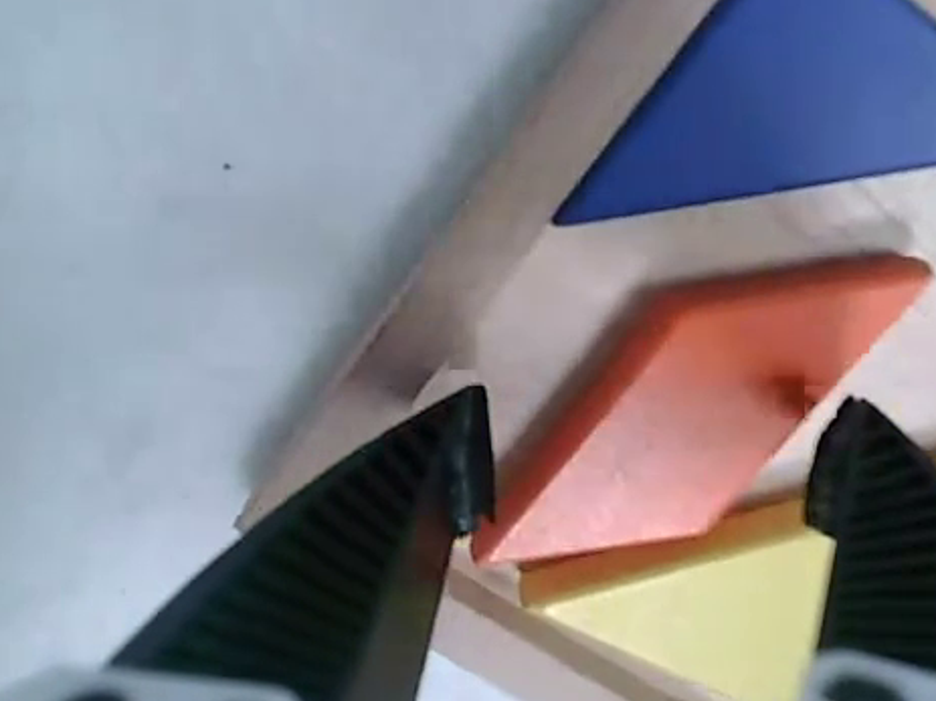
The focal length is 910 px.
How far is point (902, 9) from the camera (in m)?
0.119
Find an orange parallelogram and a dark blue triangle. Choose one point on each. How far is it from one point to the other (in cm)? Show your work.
Orange parallelogram: at (708, 398), depth ≈ 13.4 cm
Dark blue triangle: at (805, 75), depth ≈ 12.1 cm
Difference across the image ≈ 4.6 cm
Depth difference = 13.4 - 12.1 = 1.3 cm
Distance = sqrt(difference across the image^2 + depth difference^2) = sqrt(4.6^2 + 1.3^2) = 4.8 cm
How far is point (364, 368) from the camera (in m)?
0.130
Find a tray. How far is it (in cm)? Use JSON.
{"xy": [536, 207], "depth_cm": 12.5}
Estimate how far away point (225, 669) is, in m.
0.081
